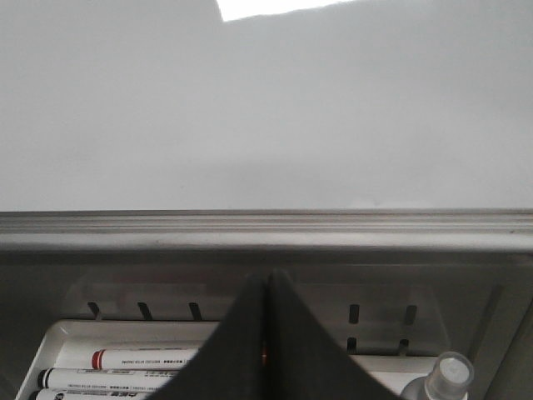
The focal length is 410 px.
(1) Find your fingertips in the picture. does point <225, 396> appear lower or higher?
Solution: lower
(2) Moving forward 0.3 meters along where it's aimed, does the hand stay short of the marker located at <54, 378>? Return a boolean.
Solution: false
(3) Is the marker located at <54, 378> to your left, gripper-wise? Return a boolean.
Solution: true
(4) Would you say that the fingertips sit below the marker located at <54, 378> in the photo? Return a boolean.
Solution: false
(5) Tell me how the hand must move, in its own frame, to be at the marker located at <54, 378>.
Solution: left by 0.156 meters / down by 0.164 meters / forward by 0.138 meters
